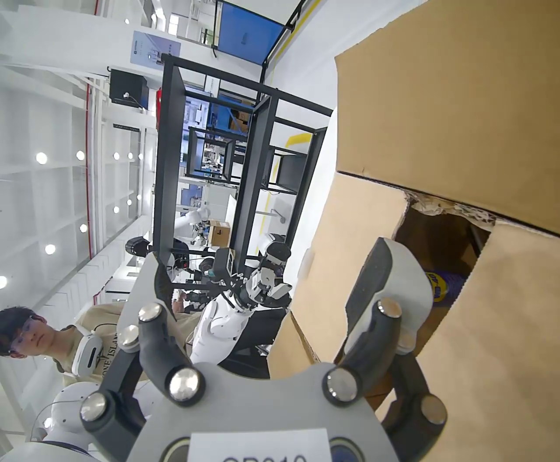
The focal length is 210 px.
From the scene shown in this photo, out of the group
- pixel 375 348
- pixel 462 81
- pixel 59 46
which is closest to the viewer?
pixel 375 348

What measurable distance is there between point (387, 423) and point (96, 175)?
5988 mm

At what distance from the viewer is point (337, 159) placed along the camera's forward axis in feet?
0.827

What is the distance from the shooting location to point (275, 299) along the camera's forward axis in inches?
17.07

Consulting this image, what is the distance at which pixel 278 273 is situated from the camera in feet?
1.653

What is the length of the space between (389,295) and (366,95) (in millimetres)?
181

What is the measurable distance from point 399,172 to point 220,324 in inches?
19.75

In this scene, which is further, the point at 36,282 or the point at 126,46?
the point at 36,282

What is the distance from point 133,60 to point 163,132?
3343 mm

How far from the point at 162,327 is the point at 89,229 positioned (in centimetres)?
607.7

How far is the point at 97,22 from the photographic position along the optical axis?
238.9cm

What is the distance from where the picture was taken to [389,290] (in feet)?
0.244

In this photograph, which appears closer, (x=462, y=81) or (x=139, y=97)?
(x=462, y=81)

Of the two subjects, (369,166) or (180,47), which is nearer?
(369,166)

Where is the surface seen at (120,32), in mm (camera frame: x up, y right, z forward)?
(2683, -2014, 2511)

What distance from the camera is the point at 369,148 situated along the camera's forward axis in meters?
0.189

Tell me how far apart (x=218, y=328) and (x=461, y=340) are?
0.500 metres

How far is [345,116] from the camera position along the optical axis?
0.704ft

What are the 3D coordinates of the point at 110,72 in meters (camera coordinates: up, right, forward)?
(2.271, -2.282, 2.753)

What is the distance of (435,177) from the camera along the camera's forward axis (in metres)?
0.132

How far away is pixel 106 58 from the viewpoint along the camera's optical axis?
8.680 feet

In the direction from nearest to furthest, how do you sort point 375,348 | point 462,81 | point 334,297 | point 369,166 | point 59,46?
point 375,348 < point 462,81 < point 369,166 < point 334,297 < point 59,46

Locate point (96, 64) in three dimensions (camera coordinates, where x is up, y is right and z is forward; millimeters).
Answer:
(2343, -2440, 2659)
